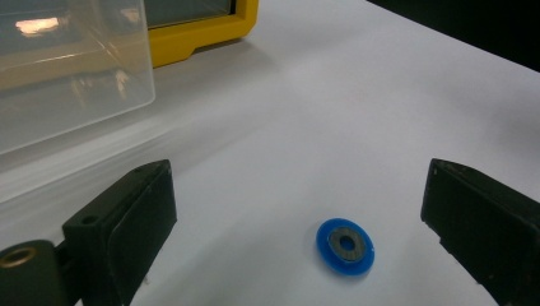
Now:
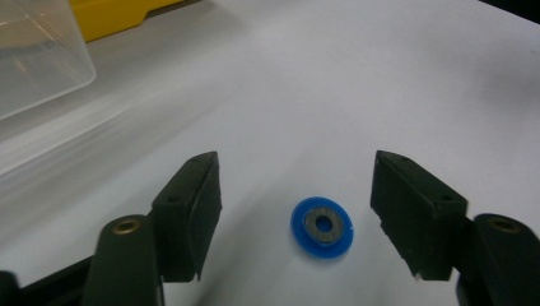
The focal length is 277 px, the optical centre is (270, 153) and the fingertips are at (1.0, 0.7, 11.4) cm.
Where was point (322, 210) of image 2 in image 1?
[345, 231]
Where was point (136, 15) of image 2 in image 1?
[186, 51]
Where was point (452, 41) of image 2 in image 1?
[468, 89]
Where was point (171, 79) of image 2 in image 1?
[211, 106]
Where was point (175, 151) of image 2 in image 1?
[210, 168]
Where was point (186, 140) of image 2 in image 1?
[220, 161]
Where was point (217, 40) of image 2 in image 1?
[252, 75]
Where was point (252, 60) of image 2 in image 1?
[283, 94]
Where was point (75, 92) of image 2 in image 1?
[134, 111]
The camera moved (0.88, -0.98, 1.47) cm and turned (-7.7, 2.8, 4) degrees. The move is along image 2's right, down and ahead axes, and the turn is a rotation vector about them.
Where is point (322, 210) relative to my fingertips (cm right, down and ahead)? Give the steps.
Same point in image 1: (345, 231)
Lens distortion: small
Corrected for the turn = (345, 231) rotated by (7.7, -2.8, -4) degrees = (333, 187)
Disparity in y = 187 - 210 = -23 px
Pixels from centre = 187 - 153 = 34 px
Depth = (focal length × move down - pixels from centre × move ahead) / disparity = (277 × (-0.98) - 34 × 1.47) / (-23) = (-271.46 - 49.98) / (-23) = -321.44 / (-23) = 14.0 cm
Right of the camera = (x - centre x) × depth / focal length = (322 - 270) × 14.0 / 277 = 2.6 cm
Down from the camera = (y - centre y) × depth / focal length = (210 - 153) × 14.0 / 277 = 2.9 cm
Offset = (right, down, depth) - fingertips = (2.6, 2.9, 14.0) - (1.0, 0.7, 11.4) = (1.6, 2.2, 2.6) cm
Between the fingers? no
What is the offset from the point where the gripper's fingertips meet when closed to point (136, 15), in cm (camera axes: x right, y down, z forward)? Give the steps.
Same point in image 1: (186, 51)
Lens distortion: small
Corrected for the turn = (186, 51) rotated by (7.7, -2.8, -4) degrees = (156, 11)
Disparity in x = 156 - 136 = 20 px
Pixels from centre = 156 - 270 = -114 px
Depth = (focal length × move right - pixels from centre × move ahead) / disparity = (277 × 0.88 - (-114) × 1.47) / 20 = (243.76 - (-167.58)) / 20 = 411.34 / 20 = 20.6 cm
Right of the camera = (x - centre x) × depth / focal length = (136 - 270) × 20.6 / 277 = -10.0 cm
Down from the camera = (y - centre y) × depth / focal length = (15 - 153) × 20.6 / 277 = -10.3 cm
Offset = (right, down, depth) - fingertips = (-10.0, -10.3, 20.6) - (1.0, 0.7, 11.4) = (-11.0, -11.0, 9.2) cm
Between the fingers? no
